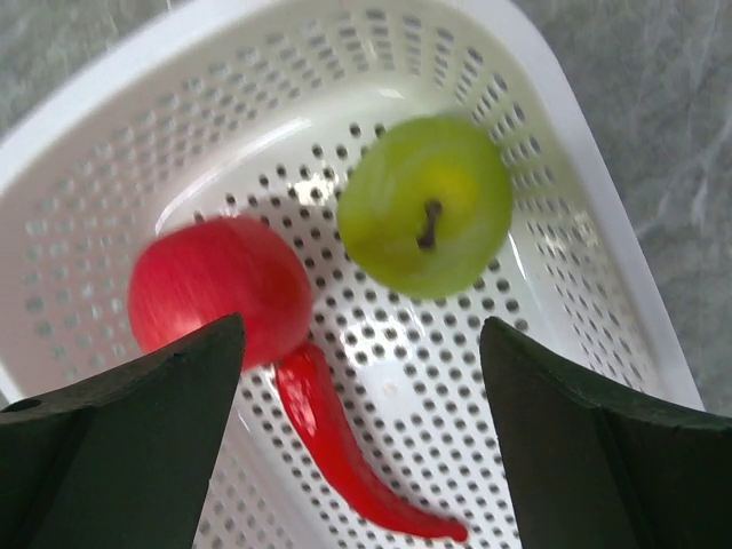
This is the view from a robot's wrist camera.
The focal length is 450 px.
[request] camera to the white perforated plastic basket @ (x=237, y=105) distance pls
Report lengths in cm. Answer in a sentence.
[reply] The z-distance from the camera to the white perforated plastic basket @ (x=237, y=105) is 18.9 cm.
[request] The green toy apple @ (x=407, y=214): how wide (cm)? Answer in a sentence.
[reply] To grasp the green toy apple @ (x=407, y=214), the gripper must open about 6.4 cm.
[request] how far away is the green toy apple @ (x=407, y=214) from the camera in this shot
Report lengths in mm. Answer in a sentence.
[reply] The depth of the green toy apple @ (x=407, y=214) is 156 mm.
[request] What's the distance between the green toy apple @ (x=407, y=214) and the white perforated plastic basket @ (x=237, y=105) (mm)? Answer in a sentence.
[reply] The green toy apple @ (x=407, y=214) and the white perforated plastic basket @ (x=237, y=105) are 92 mm apart.
